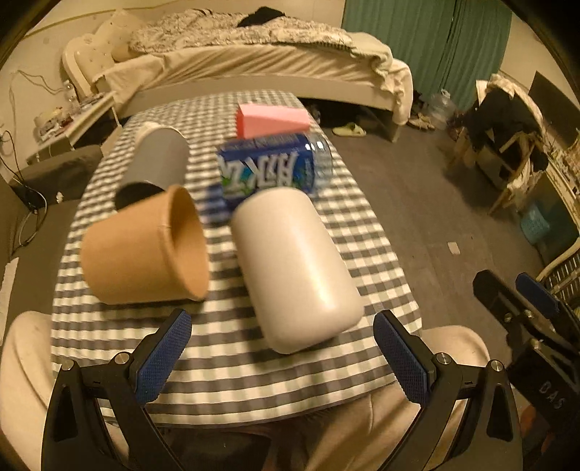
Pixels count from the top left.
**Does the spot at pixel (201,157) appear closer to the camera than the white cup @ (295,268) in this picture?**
no

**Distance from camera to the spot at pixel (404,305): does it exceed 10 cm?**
yes

